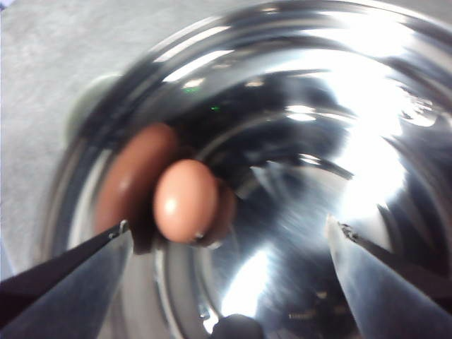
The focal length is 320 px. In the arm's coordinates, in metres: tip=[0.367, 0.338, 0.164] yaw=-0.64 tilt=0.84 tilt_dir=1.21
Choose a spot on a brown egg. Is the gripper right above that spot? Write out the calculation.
Brown egg: pixel (186, 197)
Spot straight below the gripper: (283, 278)
Offset right in the image ≈ -0.052 m
Offset up in the image ≈ 0.047 m
Image right, in the arm's axes = (cos(yaw), sin(yaw)) = (cos(-0.64), sin(-0.64)) = (0.802, -0.597)
Image up, in the arm's axes = (-sin(yaw), cos(yaw)) = (0.597, 0.802)
Move = offset right * image right + offset up * image up = -0.052 * (0.802, -0.597) + 0.047 * (0.597, 0.802) = (-0.014, 0.069) m
Target = tip + move = (0.367, 0.338) + (-0.014, 0.069) = (0.353, 0.407) m
Distance to move = sqrt((-0.014)^2 + 0.069^2) = 0.070 m
Lined up (within 0.02 m)? 0.070 >= 0.02, so no
